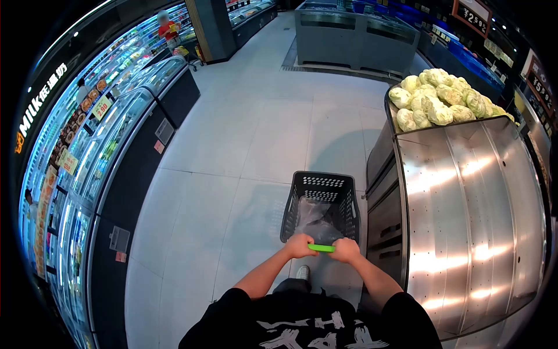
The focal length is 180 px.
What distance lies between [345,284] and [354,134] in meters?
1.58

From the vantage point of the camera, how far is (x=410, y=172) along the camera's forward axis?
2.453 ft

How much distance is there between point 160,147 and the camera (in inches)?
78.29

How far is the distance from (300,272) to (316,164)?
3.428ft

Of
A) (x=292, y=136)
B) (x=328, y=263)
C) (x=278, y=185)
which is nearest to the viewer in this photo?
(x=328, y=263)

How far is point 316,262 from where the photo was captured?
1305mm

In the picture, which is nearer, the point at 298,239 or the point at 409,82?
the point at 298,239

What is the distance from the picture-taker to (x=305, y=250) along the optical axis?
53.8 cm

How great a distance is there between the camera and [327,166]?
1.78m

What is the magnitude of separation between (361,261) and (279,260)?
9.76 inches

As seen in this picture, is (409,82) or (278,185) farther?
(278,185)

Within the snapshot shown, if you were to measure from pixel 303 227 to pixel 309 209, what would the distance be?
0.475 feet

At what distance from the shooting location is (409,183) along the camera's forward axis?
0.72m

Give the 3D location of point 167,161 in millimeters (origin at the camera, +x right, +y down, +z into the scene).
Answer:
(-1660, -190, 2015)

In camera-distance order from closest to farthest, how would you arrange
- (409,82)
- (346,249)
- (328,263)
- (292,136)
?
(346,249) < (409,82) < (328,263) < (292,136)

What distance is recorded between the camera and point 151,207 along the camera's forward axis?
5.410ft

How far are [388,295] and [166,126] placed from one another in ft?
9.36

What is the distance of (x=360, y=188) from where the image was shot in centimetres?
162.3

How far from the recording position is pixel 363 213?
1.41 metres

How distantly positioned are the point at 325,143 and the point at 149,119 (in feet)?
7.38

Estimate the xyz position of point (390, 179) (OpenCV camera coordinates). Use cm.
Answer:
(65.9, 2.1, 103.6)

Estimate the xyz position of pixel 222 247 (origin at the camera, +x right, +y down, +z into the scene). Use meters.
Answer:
(-0.598, 0.640, 1.434)

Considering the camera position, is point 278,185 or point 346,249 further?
point 278,185
